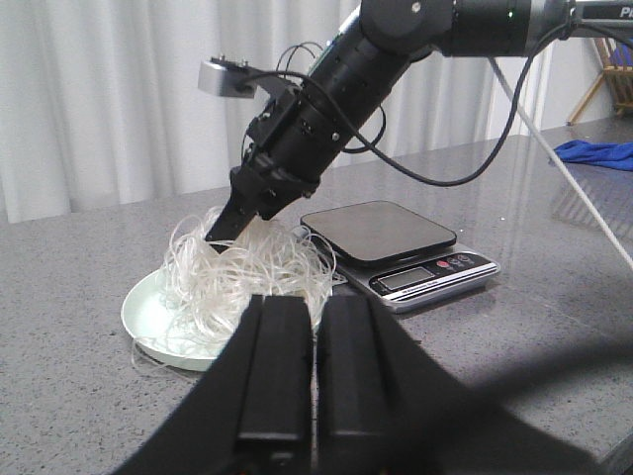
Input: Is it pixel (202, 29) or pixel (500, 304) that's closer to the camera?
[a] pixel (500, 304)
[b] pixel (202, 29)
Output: [a]
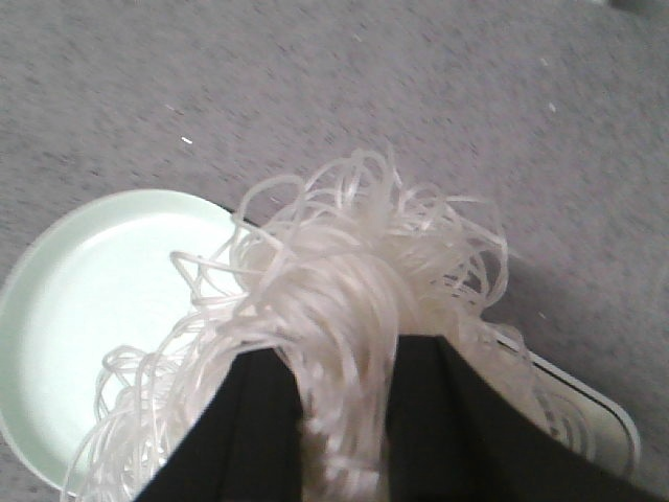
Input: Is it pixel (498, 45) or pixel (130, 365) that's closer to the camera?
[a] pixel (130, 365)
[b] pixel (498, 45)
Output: [a]
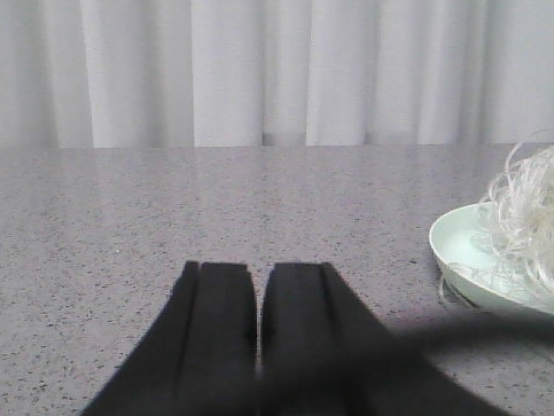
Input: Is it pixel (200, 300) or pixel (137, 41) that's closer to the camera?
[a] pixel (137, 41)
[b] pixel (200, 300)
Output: [b]
